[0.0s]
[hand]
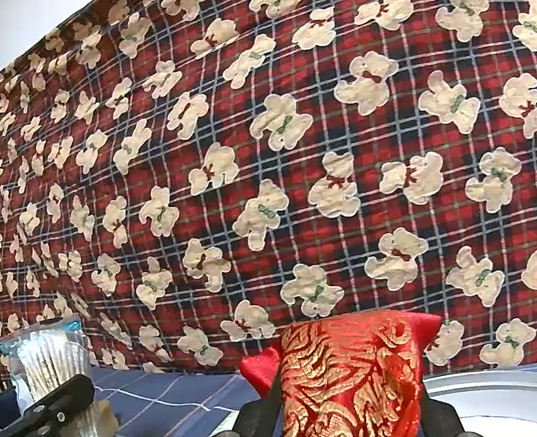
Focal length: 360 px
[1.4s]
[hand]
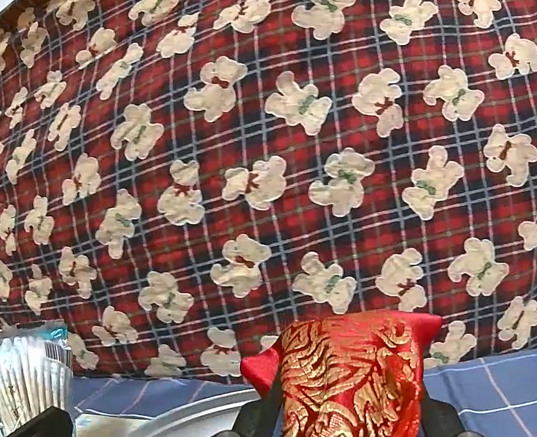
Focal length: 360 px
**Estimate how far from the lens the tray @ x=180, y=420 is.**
0.253 m.

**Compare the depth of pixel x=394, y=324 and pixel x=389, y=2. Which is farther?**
Pixel x=389, y=2.

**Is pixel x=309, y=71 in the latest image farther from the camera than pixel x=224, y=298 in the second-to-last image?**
No.

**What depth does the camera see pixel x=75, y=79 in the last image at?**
0.460 m.

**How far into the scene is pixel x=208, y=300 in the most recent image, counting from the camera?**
0.424 m.

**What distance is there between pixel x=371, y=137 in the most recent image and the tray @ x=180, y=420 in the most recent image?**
0.340 m.

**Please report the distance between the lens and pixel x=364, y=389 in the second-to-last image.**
0.079 m.

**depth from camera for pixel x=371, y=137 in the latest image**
0.377 m.

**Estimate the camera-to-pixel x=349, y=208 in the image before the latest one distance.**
0.400 m.

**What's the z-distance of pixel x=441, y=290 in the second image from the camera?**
0.376 m.

